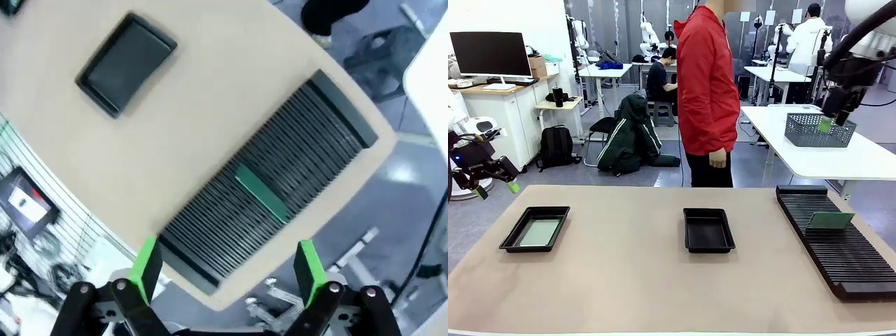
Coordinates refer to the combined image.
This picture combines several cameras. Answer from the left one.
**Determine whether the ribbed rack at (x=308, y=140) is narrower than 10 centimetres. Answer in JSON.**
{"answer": false}

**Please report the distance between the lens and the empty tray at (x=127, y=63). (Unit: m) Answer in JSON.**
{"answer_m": 0.453}

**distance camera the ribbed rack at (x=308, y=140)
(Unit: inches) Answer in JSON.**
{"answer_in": 17.9}

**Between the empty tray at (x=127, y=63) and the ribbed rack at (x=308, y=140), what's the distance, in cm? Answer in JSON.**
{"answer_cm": 39.3}

